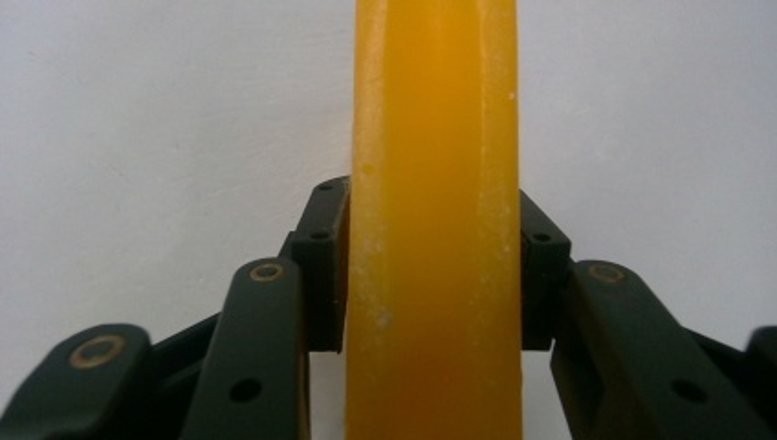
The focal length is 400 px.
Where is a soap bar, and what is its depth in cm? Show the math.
Location: (433, 352)
Edge pixels: (352, 220), (517, 220)
Size in pixels = 517 - 352 = 165 px
Real size ≈ 3.2 cm
Distance = focal length · real size / size in pixels = 400 · 3.2 / 165 = 7.8 cm
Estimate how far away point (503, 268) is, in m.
0.075
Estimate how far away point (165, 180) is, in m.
0.132
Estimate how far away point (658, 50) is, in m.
0.150
